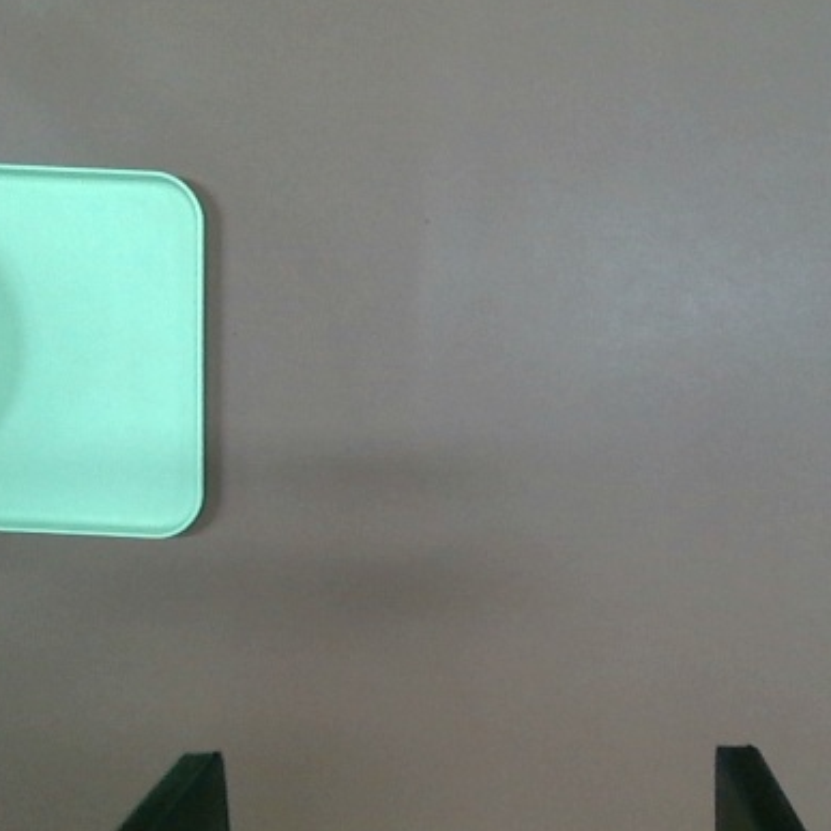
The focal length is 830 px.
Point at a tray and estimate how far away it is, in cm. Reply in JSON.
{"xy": [61, 428], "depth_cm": 61.4}
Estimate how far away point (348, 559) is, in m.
0.628
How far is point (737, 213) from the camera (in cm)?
59.5
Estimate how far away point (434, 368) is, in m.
0.610
